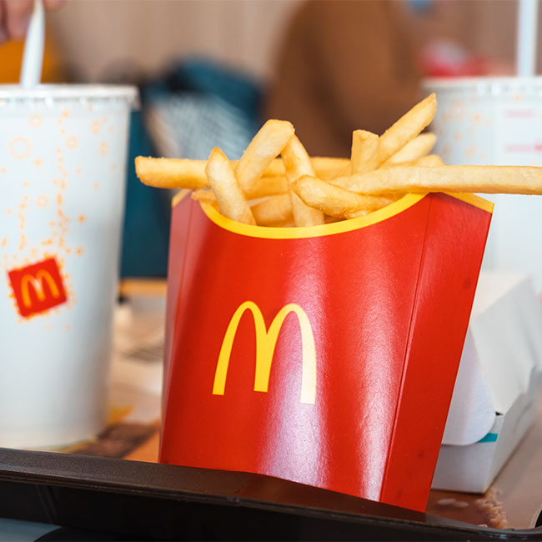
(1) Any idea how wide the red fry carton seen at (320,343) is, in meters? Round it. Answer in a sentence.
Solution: A gripper closing on the red fry carton seen at (320,343) needs an opening of about 0.12 m.
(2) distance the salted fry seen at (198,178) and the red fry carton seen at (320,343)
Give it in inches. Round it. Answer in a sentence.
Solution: A straight line from the salted fry seen at (198,178) to the red fry carton seen at (320,343) would be 3 in long.
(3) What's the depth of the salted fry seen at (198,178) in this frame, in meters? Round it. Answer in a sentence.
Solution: The salted fry seen at (198,178) lies at roughly 0.45 m from the camera.
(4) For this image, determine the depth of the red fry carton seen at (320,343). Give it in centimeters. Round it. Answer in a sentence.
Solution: The red fry carton seen at (320,343) sits 42 cm from the camera.
